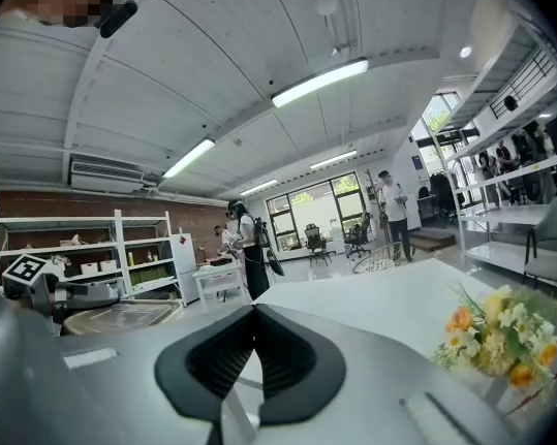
- What's the distance from my viewpoint to pixel (149, 209)?
- 2.91 m
- what depth is pixel (296, 153) at
- 3.69 m
- is pixel (206, 129) closer than 0.9 m to the camera
Reply YES or NO.
- NO
- Is pixel (219, 160) out past 7.2 m from the camera? Reply YES or NO.
- NO
- Which sits further from the lens, pixel (308, 132) or pixel (303, 211)?
- pixel (303, 211)
- Given 5.4 m, is pixel (229, 175) nearer the camera than that? Reply YES or NO.
- YES
- Straight-line distance, pixel (219, 160) to pixel (229, 175)?
- 0.83 m
